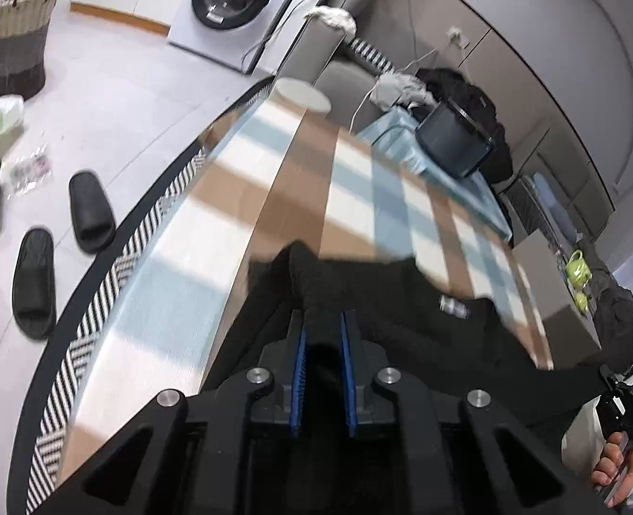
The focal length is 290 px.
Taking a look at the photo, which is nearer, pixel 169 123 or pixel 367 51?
pixel 169 123

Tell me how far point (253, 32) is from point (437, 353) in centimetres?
214.7

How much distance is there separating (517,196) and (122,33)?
3.85m

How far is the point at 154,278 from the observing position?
193mm

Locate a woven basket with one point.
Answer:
[14,44]

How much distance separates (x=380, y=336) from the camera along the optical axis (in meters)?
0.22

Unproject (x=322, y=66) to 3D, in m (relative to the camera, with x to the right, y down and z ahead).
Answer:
(0.030, -1.137, 1.486)

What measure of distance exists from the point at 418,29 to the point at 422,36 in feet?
0.25

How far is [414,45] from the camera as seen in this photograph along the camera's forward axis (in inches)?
70.66

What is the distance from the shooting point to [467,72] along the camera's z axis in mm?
1866

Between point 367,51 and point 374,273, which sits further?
point 367,51

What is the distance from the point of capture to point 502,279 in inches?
19.91

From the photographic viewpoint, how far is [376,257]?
1.092 feet

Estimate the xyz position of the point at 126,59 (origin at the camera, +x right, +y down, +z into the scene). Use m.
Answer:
(-1.214, -1.226, 1.233)

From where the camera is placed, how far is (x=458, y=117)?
0.99 metres

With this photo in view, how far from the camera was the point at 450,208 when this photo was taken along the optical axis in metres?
0.57

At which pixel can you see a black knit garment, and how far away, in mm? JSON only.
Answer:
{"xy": [427, 320], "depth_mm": 279}

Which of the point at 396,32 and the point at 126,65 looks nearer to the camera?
the point at 126,65

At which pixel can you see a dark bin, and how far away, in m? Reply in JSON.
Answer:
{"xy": [456, 140], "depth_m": 1.038}

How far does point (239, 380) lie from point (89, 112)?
145.5 centimetres
